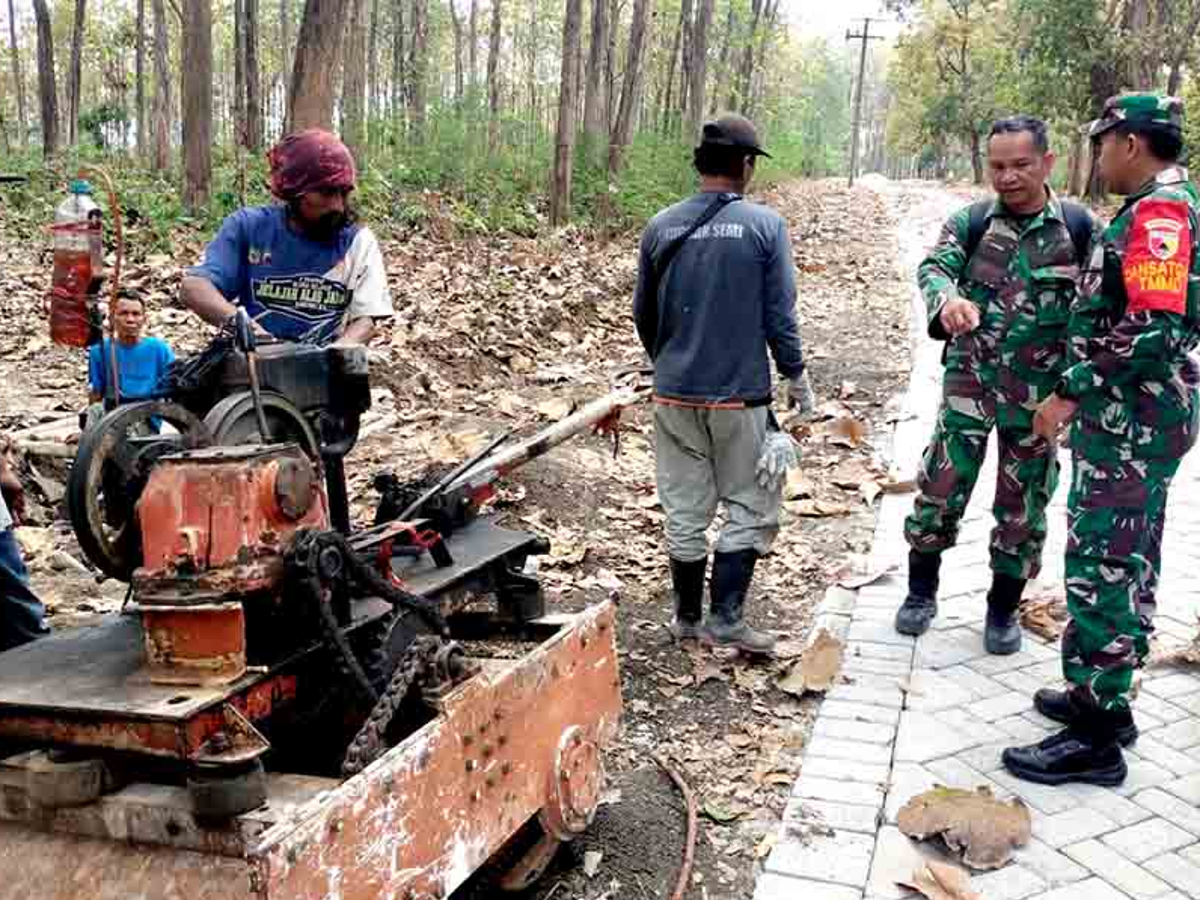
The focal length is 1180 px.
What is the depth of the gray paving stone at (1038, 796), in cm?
396.9
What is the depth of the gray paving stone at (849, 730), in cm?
443.0
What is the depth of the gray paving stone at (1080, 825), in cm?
377.9
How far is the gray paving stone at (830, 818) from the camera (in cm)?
384.8
